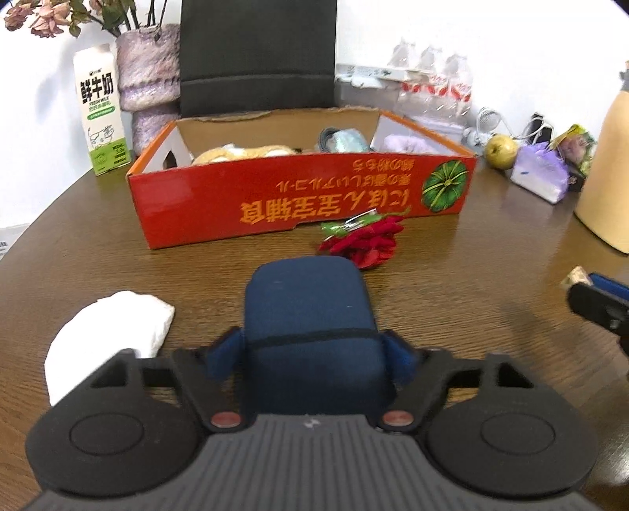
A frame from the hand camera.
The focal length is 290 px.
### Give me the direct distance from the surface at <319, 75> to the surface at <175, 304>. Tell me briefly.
About 0.402 metres.

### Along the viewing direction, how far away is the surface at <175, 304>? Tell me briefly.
Somewhere near 0.186 metres.

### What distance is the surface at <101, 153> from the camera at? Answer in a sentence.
It's 0.378 metres away.

